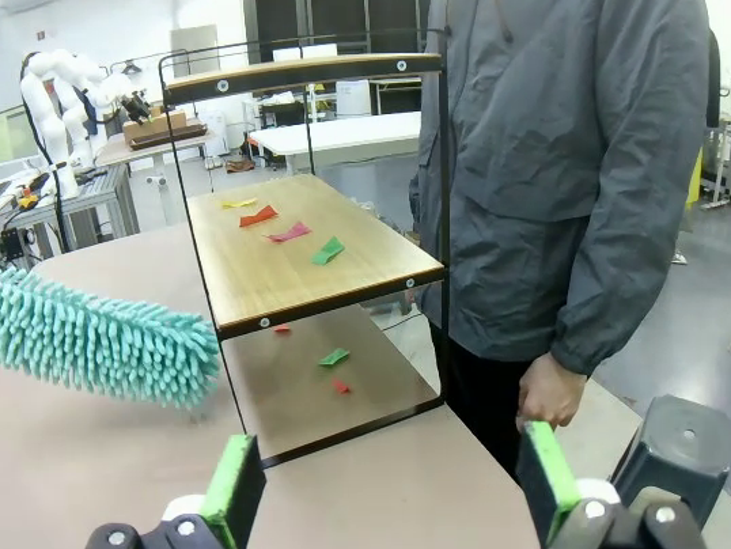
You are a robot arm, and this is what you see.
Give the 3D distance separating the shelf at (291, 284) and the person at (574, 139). It comes to 30.9 centimetres.
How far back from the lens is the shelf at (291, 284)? It's 42.5 centimetres away.
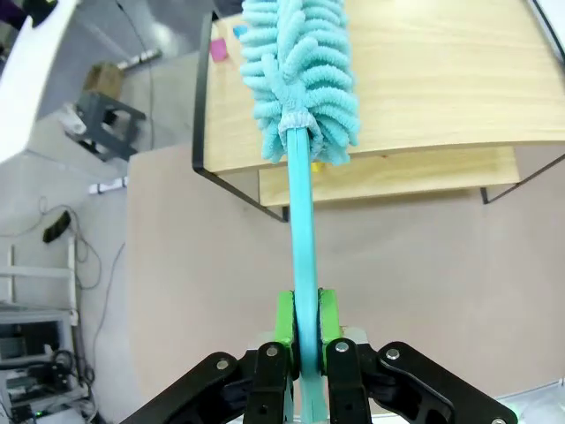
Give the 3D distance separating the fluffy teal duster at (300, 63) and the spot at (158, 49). It comes to 238.5 centimetres.
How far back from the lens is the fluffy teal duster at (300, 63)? It's 12.9 centimetres away.
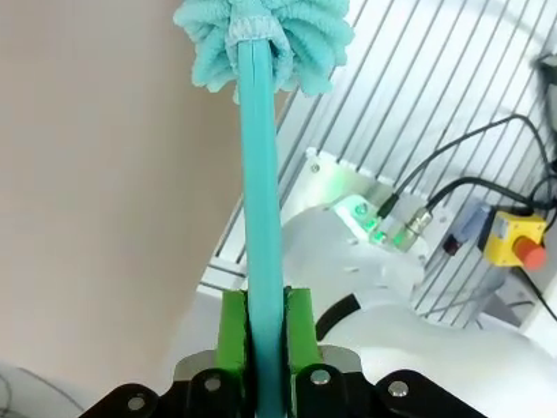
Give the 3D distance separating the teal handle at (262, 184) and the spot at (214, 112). It comes to 29.5 centimetres.
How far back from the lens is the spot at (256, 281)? It's 13.3 centimetres away.
